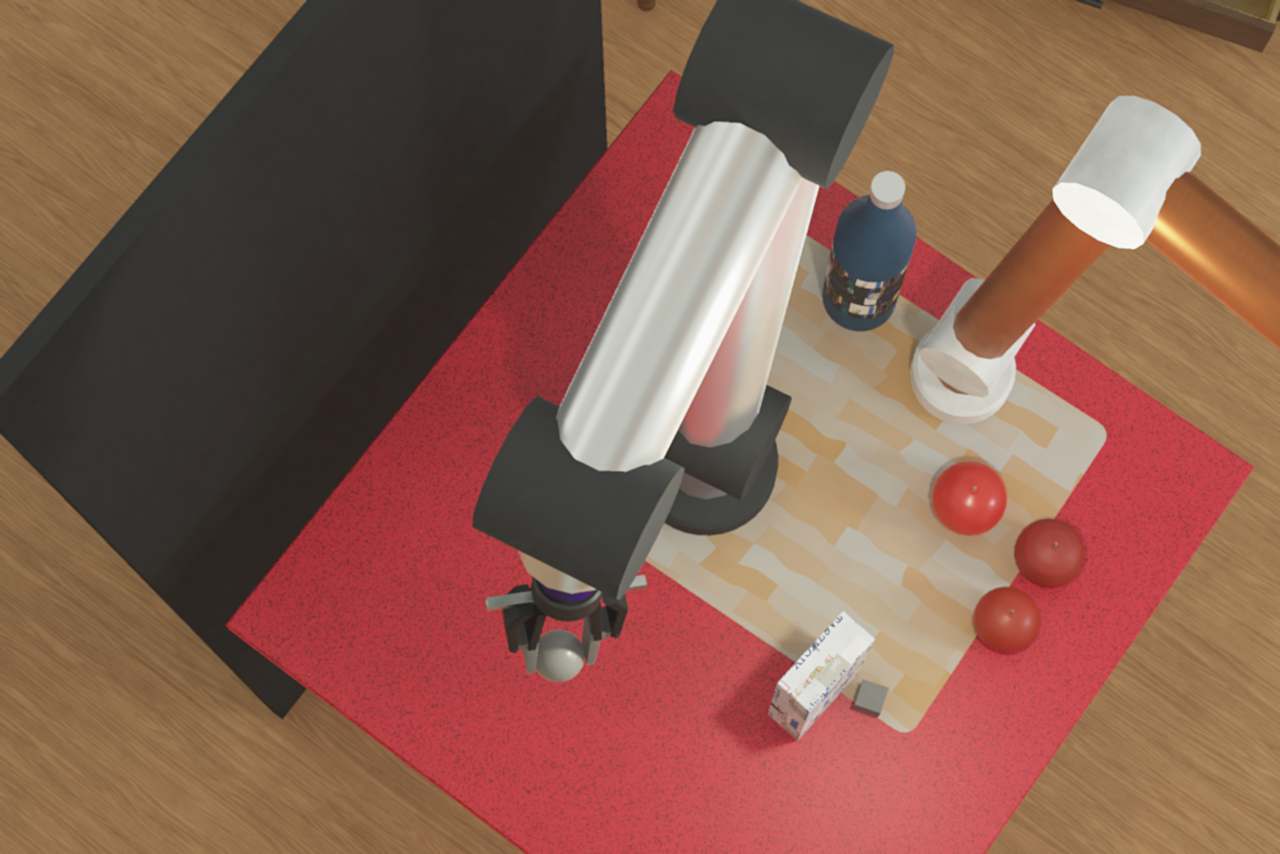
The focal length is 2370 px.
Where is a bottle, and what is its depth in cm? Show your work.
Pixel: (869, 256)
Edge pixels: (833, 241), (909, 260)
Size in the image = sqrt((909 - 833)^2 + (260 - 241)^2) = 78 px
Physical size: about 7.3 cm
Depth = focal length * physical size / size in the image = 2370 * 7.3 / 78 = 221.8 cm
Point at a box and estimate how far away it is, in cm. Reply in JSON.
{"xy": [820, 675], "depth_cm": 212.7}
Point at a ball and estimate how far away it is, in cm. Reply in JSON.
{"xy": [559, 656], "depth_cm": 192.2}
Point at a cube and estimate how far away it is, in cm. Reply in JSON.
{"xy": [870, 698], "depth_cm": 227.4}
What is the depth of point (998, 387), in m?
2.35
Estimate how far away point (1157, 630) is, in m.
3.27
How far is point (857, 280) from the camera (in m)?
2.26
